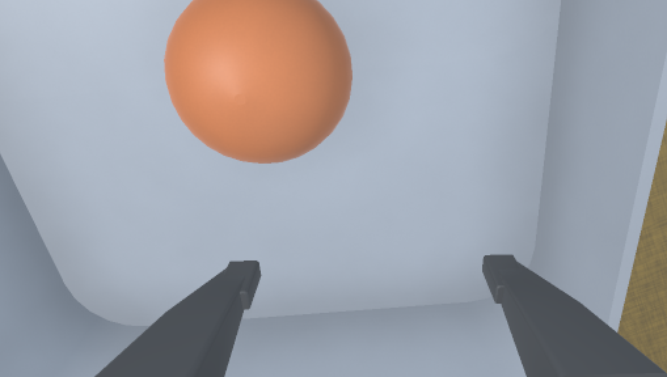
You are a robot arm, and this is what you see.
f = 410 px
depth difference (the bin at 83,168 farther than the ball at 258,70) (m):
0.094
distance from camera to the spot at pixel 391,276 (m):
0.240
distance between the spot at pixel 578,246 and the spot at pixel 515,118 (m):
0.064
